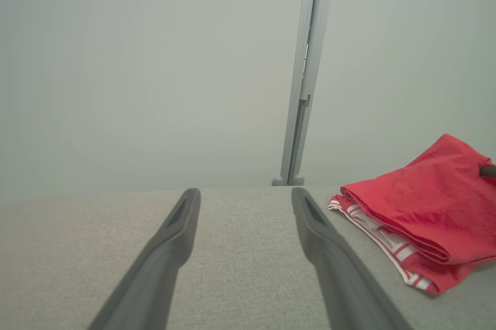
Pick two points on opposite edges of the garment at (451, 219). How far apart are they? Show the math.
Physical span ≈ 15.9 cm
Edges: (418, 157), (476, 267)
Apparent span = √((476 − 418)² + (267 − 157)²) = 124 px
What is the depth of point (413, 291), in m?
0.224
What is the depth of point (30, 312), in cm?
19.5
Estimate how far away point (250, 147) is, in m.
0.684
